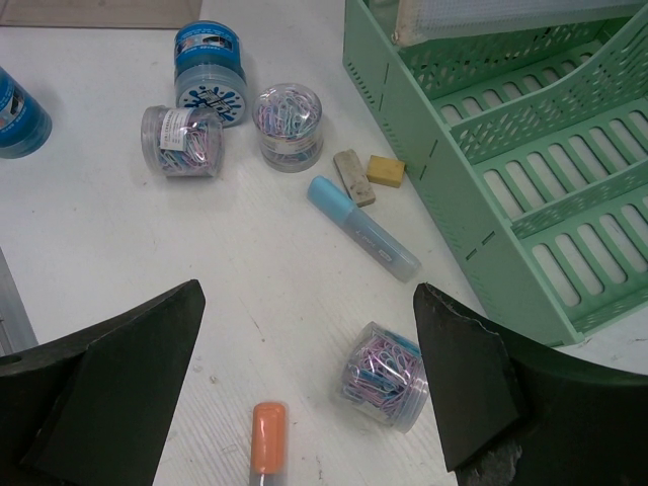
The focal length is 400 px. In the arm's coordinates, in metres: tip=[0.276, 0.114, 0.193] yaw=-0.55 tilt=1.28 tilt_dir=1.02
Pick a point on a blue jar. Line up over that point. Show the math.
Blue jar: at (210, 75)
Spot straight below the gripper: (312, 354)
Gap right in the image ≈ -0.090 m
Gap up in the image ≈ 0.219 m
Image right, in the arm's axes = (cos(yaw), sin(yaw)) = (cos(-0.55), sin(-0.55)) = (0.853, -0.523)
Image up, in the arm's axes = (-sin(yaw), cos(yaw)) = (0.523, 0.853)
Move = gap right × image right + gap up × image up = -0.090 × (0.853, -0.523) + 0.219 × (0.523, 0.853) = (0.038, 0.234) m
Target = tip + move = (0.276, 0.114) + (0.038, 0.234) = (0.314, 0.348) m
Length of the move = √(0.038² + 0.234²) = 0.237 m
Lined up to begin with (within 0.02 m)? 0.237 ≥ 0.02, so no
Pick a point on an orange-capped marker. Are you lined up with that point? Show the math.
Orange-capped marker: at (268, 420)
Spot straight below the gripper: (312, 354)
Gap right in the image ≈ -0.030 m
Gap up in the image ≈ -0.048 m
Image right, in the arm's axes = (cos(yaw), sin(yaw)) = (cos(-0.55), sin(-0.55)) = (0.853, -0.523)
Image up, in the arm's axes = (-sin(yaw), cos(yaw)) = (0.523, 0.853)
Move = gap right × image right + gap up × image up = -0.030 × (0.853, -0.523) + (-0.048) × (0.523, 0.853) = (-0.051, -0.025) m
Target = tip + move = (0.276, 0.114) + (-0.051, -0.025) = (0.225, 0.089) m
Length of the move = √((-0.051)² + (-0.025)²) = 0.057 m
Lined up (within 0.02 m)? 0.057 ≥ 0.02, so no
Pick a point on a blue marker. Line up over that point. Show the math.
Blue marker: at (331, 201)
Spot straight below the gripper: (312, 354)
Gap right in the image ≈ 0.014 m
Gap up in the image ≈ 0.125 m
Image right, in the arm's axes = (cos(yaw), sin(yaw)) = (cos(-0.55), sin(-0.55)) = (0.853, -0.523)
Image up, in the arm's axes = (-sin(yaw), cos(yaw)) = (0.523, 0.853)
Move = gap right × image right + gap up × image up = 0.014 × (0.853, -0.523) + 0.125 × (0.523, 0.853) = (0.077, 0.099) m
Target = tip + move = (0.276, 0.114) + (0.077, 0.099) = (0.353, 0.213) m
Length of the move = √(0.077² + 0.099²) = 0.125 m
Lined up to begin with (within 0.02 m)? 0.125 ≥ 0.02, so no
